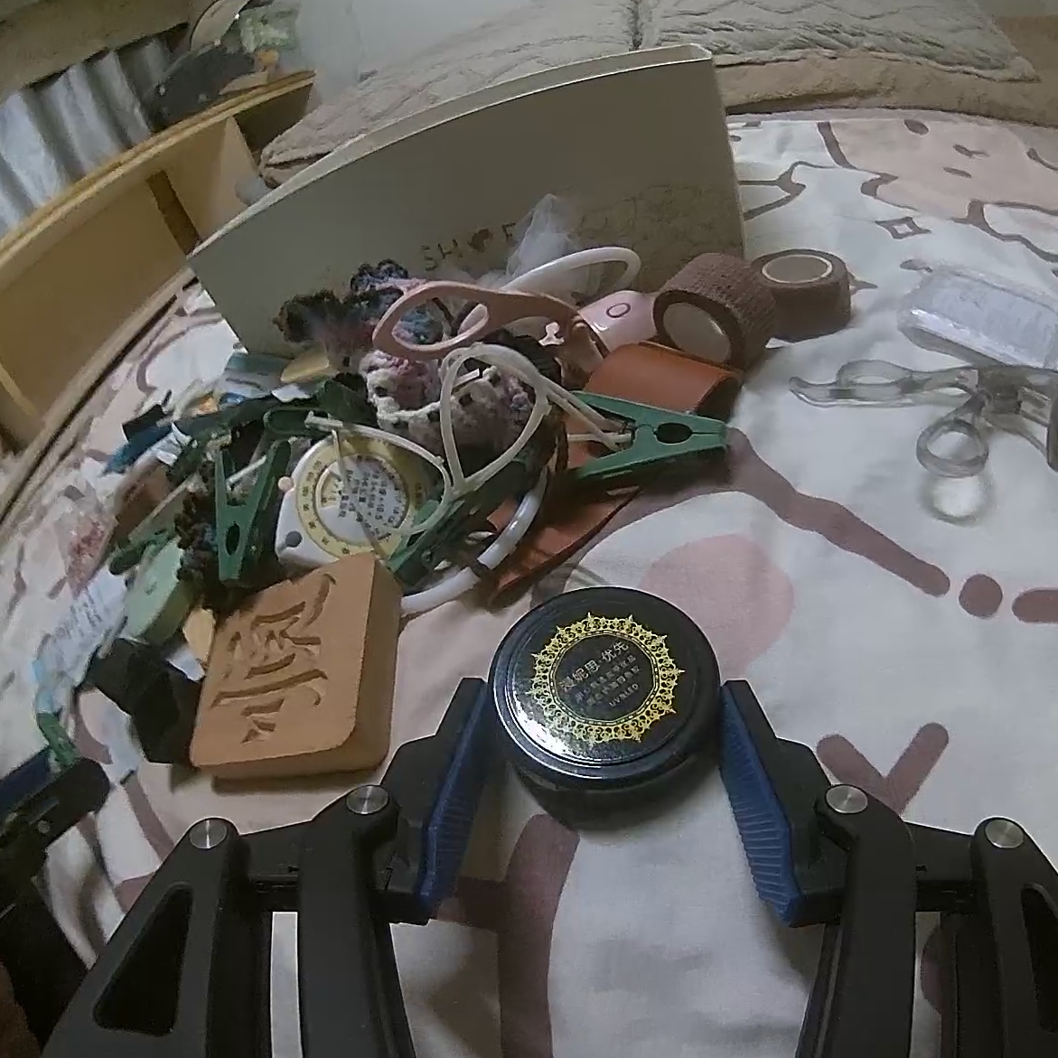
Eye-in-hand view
**What distance separates the carved wooden block from the camera?**
About 0.133 m.

**How wide is the round black tin, so I know how far to open the claw?**
Probably around 0.045 m.

**Measure how far the round black tin seen at x=607, y=680 and the carved wooden block seen at x=300, y=671 are from each other.**
Roughly 0.087 m.

